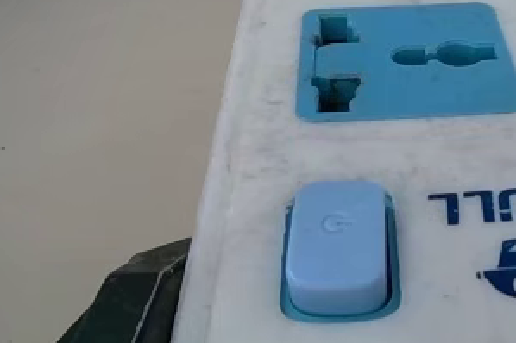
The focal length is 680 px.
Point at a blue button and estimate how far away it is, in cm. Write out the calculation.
Position in the image: (335, 245)
Endpoints: (285, 249), (394, 249)
Size in pixels = 394 - 285 = 109 px
Real size ~ 1.2 cm
Distance = focal length * real size / size in pixels = 680 * 1.2 / 109 = 7.5 cm
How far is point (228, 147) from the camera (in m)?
0.091
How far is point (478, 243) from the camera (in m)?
0.075
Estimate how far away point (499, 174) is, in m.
0.083
